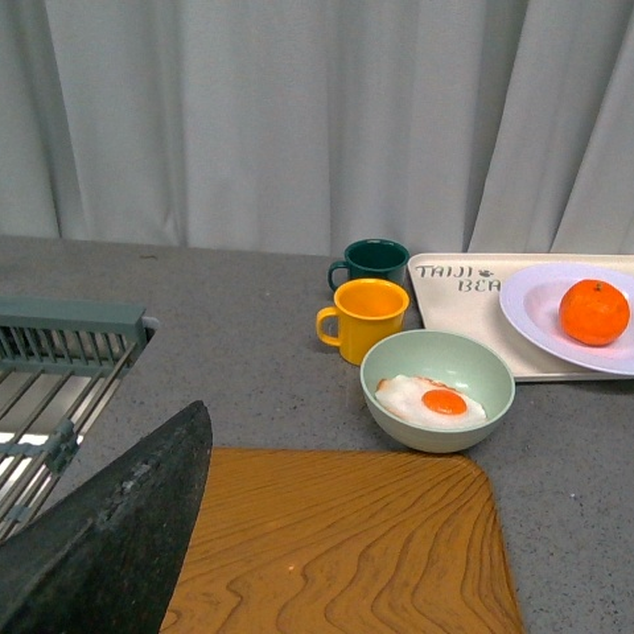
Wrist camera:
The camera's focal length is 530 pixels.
To bring the tool in line with the wooden board at (341, 542), nudge it left.
The approach-axis offset between the TCP and the wooden board at (341, 542) is 16.4 centimeters.
